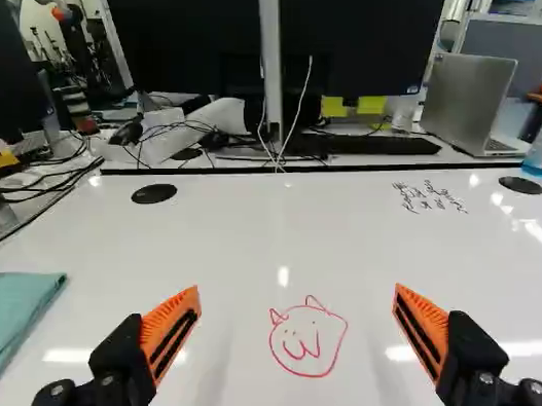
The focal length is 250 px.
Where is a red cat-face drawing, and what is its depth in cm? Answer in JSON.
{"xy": [309, 338], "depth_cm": 27.0}
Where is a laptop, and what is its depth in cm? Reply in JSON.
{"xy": [469, 101], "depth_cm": 66.3}
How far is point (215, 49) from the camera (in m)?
0.522
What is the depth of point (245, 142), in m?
0.707
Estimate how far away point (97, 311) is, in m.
0.294
